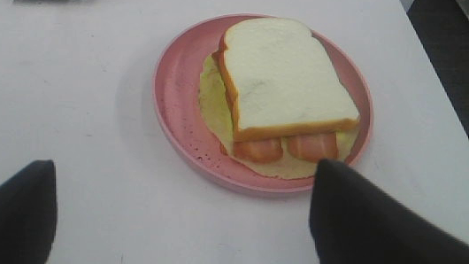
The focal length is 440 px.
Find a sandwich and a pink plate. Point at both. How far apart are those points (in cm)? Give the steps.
Sandwich: pixel (279, 111), depth ≈ 37.7 cm
Pink plate: pixel (179, 67), depth ≈ 45.5 cm
Difference across the image ≈ 9.5 cm
Depth difference = 45.5 - 37.7 = 7.8 cm
Straight-line distance = √(difference across the image² + depth difference²) = √(9.5² + 7.8²) = 12.3 cm
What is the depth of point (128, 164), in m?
0.396
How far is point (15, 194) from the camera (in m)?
0.095
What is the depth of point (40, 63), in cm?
46.8
